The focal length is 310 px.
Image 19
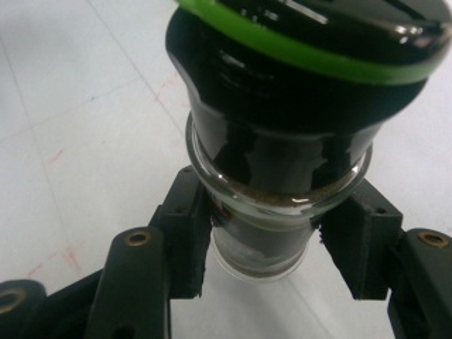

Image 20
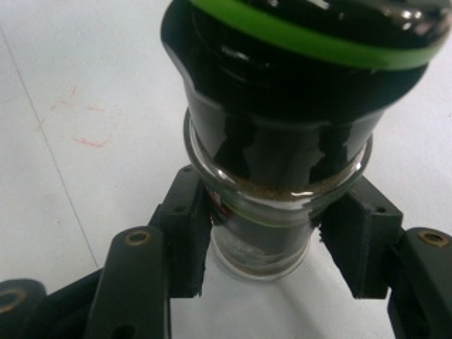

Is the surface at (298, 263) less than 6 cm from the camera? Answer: No.
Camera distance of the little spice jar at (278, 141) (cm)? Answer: 4.5
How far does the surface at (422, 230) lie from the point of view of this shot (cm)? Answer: 6.8
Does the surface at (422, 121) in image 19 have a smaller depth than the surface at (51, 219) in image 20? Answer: No.
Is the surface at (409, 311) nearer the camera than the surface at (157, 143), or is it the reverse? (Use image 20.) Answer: surface at (409, 311)
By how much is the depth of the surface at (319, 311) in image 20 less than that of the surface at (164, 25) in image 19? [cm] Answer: 17.4
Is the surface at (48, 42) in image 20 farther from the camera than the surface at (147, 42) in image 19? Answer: No.
